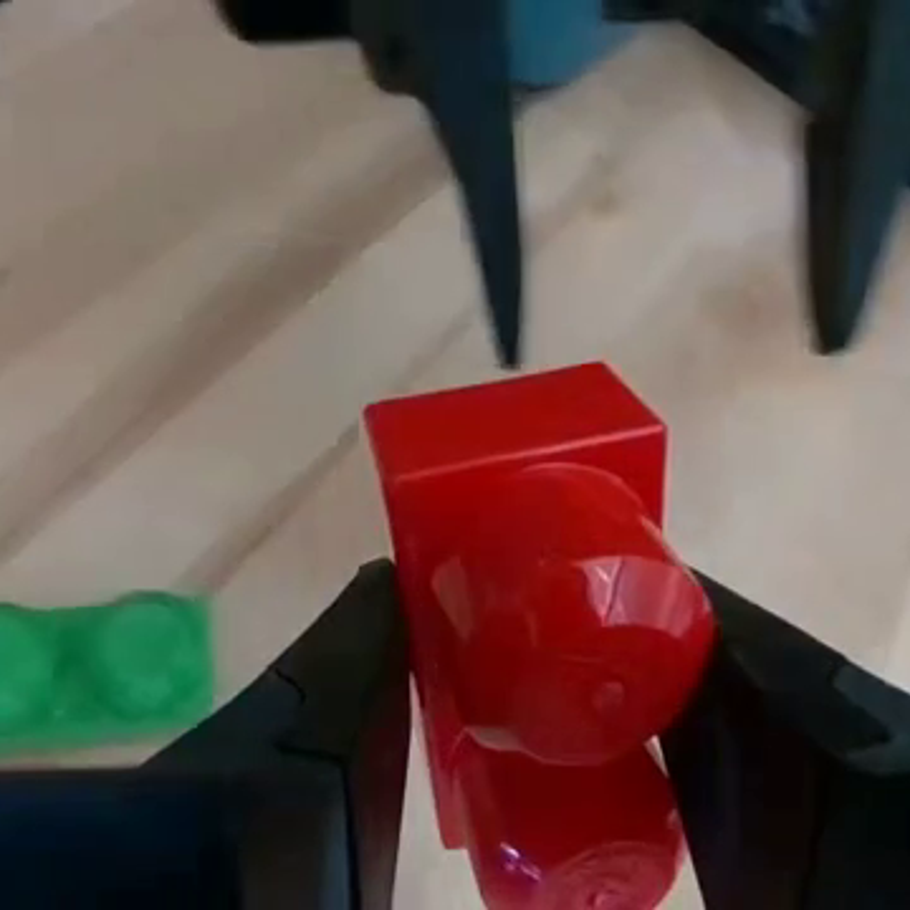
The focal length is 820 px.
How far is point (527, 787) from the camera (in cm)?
7.9
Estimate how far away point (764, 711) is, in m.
0.07
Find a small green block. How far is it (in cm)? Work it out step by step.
Pixel: (72, 678)
Endpoints: (62, 611), (73, 747)
Size in pixels = √((73 - 62)² + (747 - 611)²) = 136 px
Actual size ≈ 3.1 cm
Depth = focal length × actual size / size in pixels = 820 × 3.1 / 136 = 18.7 cm
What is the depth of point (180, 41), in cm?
32.2
